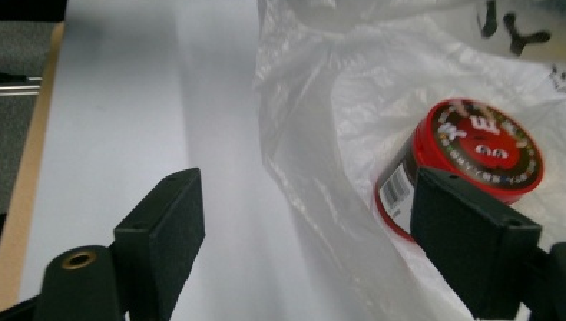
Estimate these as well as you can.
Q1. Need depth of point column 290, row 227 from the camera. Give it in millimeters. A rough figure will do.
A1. I'd estimate 201 millimetres.

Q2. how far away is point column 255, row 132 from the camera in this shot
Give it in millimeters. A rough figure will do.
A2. I'd estimate 239 millimetres.

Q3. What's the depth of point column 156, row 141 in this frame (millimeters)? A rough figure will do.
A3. I'd say 222 millimetres.

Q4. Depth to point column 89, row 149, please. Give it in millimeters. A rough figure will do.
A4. 210 millimetres or so.

